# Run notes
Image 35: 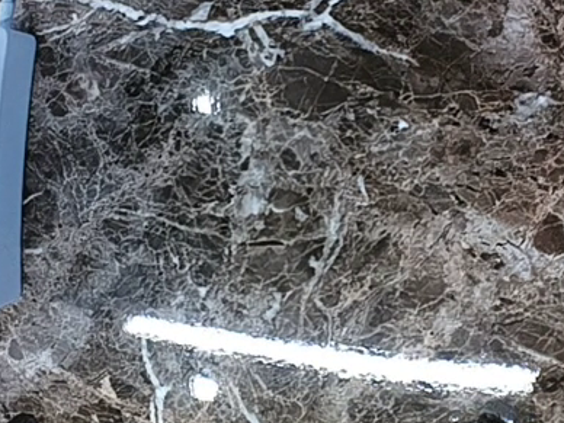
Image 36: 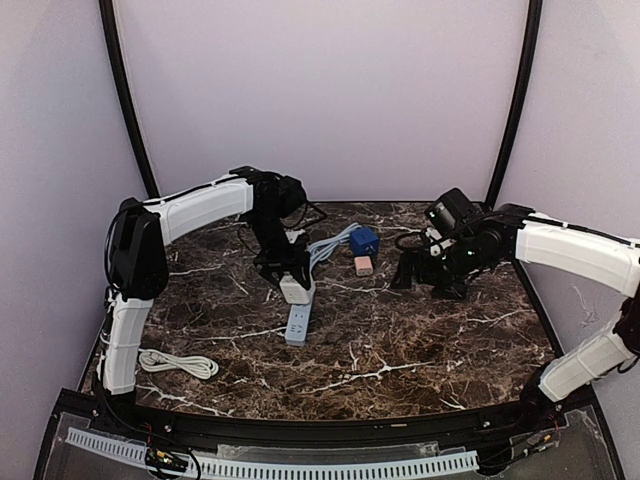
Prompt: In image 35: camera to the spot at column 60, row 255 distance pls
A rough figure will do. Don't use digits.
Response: Twenty-eight centimetres

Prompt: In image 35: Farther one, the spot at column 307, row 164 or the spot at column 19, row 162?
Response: The spot at column 19, row 162

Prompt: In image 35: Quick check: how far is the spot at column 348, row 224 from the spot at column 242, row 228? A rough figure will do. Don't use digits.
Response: Five centimetres

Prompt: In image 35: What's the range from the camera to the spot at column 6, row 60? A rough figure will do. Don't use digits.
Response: Twenty-four centimetres

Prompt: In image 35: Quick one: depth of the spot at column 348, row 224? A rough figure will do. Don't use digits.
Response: Twenty-two centimetres

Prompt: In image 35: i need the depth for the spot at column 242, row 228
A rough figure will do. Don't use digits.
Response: Twenty-three centimetres

